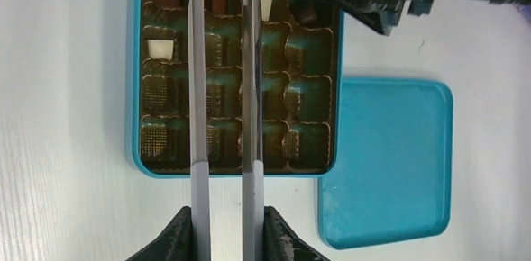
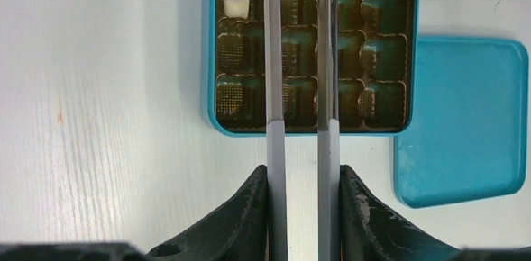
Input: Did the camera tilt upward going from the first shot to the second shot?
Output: No.
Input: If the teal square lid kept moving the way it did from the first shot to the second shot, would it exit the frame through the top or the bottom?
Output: The top.
